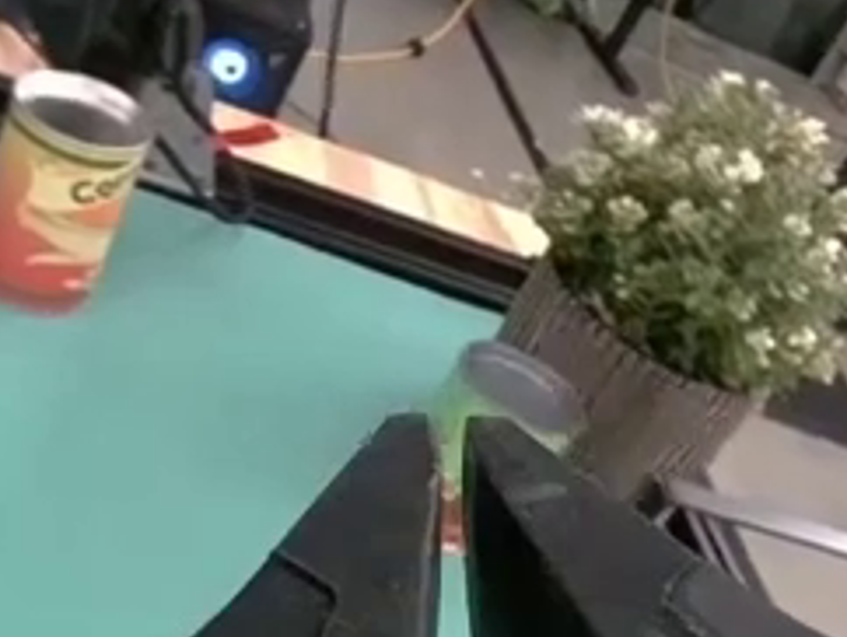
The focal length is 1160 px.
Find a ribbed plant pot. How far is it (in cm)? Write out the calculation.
Pixel: (663, 425)
Edges: (502, 328), (710, 464)
Size in the image = sqrt((710 - 502)^2 + (464 - 328)^2) = 249 px
Physical size: about 12.4 cm
Depth = focal length * physical size / size in the image = 1160 * 12.4 / 249 = 57.8 cm
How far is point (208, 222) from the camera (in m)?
0.694
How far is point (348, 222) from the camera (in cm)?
74.3
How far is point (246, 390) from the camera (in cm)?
58.1
